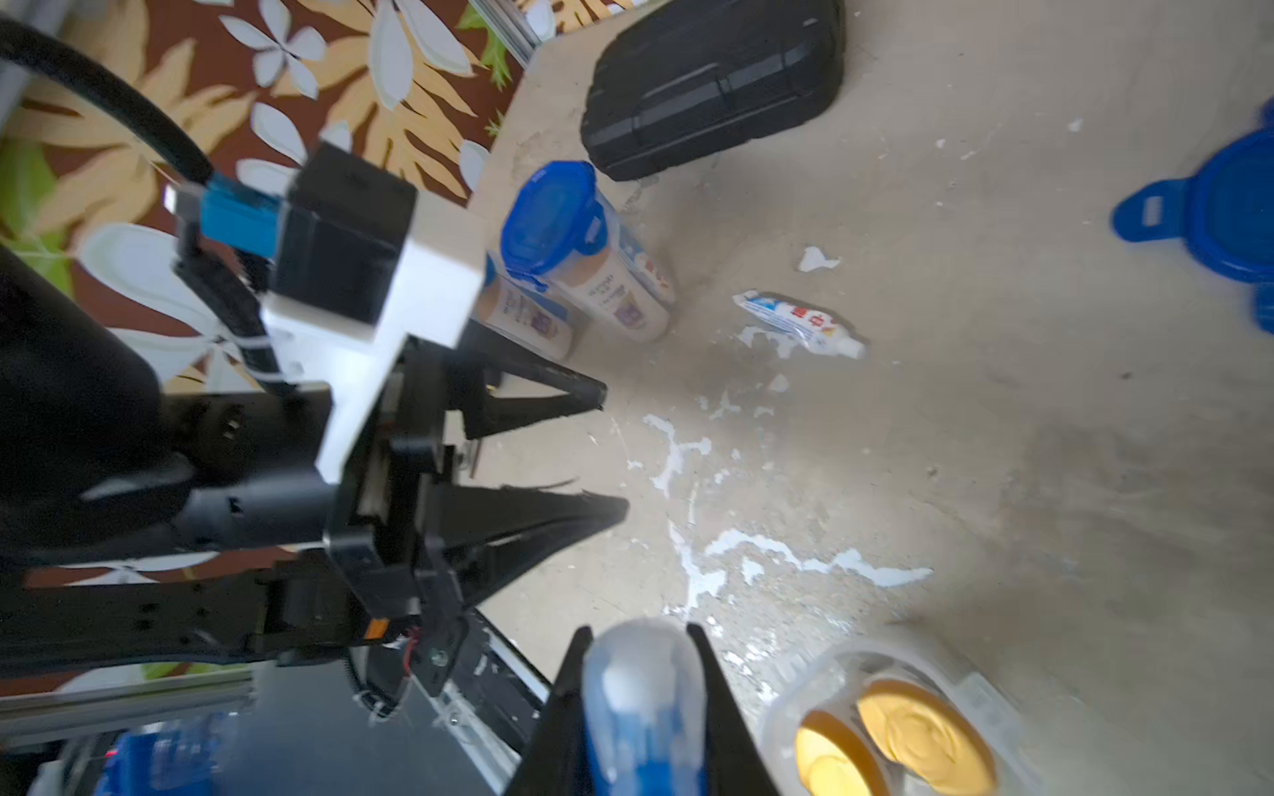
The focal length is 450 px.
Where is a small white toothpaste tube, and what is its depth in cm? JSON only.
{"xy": [816, 330], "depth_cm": 32.6}
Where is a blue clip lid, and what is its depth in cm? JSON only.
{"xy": [555, 225], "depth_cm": 30.8}
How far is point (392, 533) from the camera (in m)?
0.155
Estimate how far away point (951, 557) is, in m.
0.256
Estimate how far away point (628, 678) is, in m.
0.062
